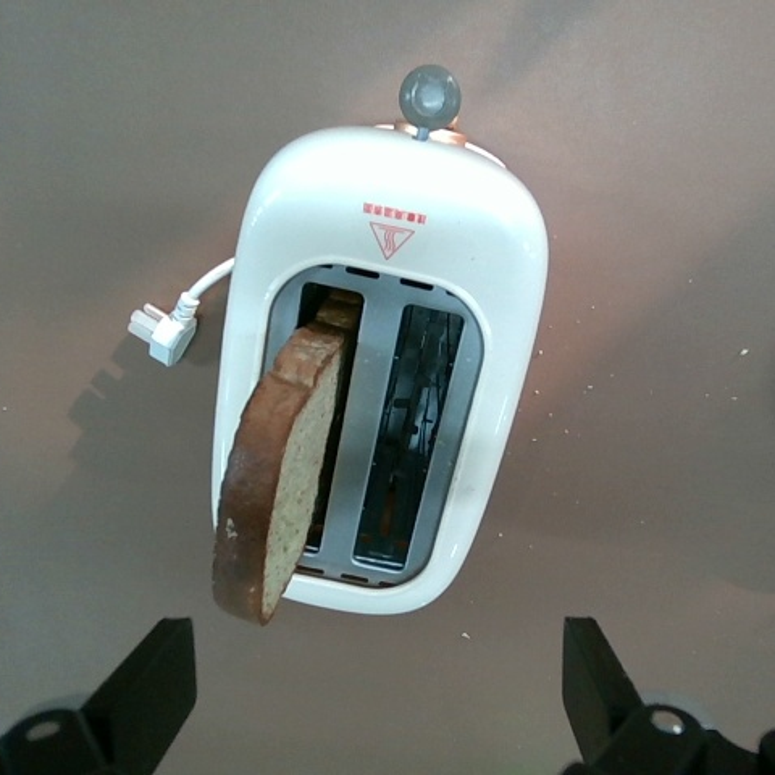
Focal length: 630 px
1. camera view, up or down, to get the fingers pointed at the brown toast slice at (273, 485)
up
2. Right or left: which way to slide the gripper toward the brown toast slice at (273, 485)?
left
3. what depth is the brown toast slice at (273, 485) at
around 20.6cm
